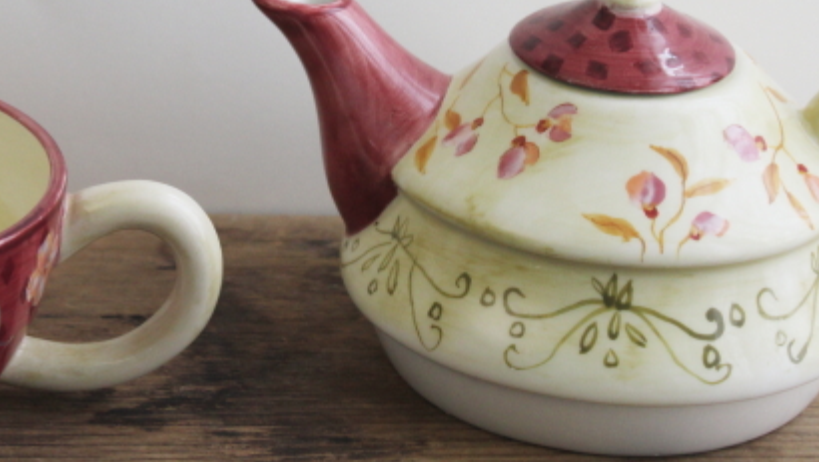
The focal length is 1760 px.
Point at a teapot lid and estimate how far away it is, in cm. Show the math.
Location: (626, 23)
Opposite edges: (526, 17), (734, 49)
Span in pixels = sqrt((734 - 526)^2 + (49 - 17)^2) = 210 px
Actual span: about 5.2 cm
Depth = focal length * actual span / span in pixels = 1760 * 5.2 / 210 = 43.6 cm
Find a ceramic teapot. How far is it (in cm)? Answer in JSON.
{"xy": [618, 209], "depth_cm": 40.9}
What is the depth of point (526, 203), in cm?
41.4
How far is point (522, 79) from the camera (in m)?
0.436
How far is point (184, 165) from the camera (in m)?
0.570
